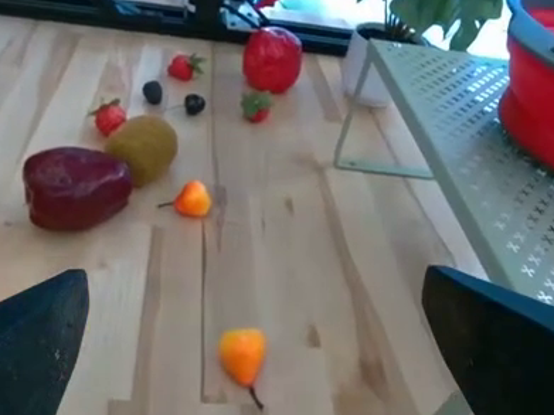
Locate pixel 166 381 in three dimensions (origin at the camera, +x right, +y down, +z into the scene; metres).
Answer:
(-0.072, 0.113, 0.291)

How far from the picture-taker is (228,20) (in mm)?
703

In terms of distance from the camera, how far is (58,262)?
33.8 cm

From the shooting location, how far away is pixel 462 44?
0.523m

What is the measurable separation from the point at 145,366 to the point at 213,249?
11.8 centimetres

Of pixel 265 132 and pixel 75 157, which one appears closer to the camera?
pixel 75 157

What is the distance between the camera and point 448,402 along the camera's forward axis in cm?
27.5

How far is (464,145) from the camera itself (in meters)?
0.321

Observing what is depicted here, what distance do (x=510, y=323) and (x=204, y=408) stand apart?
9.51 inches

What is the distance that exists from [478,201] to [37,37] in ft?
1.961

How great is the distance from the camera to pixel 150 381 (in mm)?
289

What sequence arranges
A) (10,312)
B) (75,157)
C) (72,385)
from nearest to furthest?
1. (10,312)
2. (72,385)
3. (75,157)

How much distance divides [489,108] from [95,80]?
1.407ft

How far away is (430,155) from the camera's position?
317 millimetres

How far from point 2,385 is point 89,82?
0.540 meters

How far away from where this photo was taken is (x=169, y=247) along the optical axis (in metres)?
0.376

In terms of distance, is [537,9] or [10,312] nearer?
[10,312]

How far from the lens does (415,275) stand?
416mm

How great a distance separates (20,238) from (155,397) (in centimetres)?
17.1

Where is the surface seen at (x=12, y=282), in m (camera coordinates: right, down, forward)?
(-0.193, 0.055, 0.315)

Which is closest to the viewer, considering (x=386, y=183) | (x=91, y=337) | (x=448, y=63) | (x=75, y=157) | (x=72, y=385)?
(x=72, y=385)

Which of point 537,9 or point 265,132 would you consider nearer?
point 537,9

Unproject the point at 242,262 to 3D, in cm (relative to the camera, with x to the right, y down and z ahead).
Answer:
(-2.9, 4.6, 38.2)
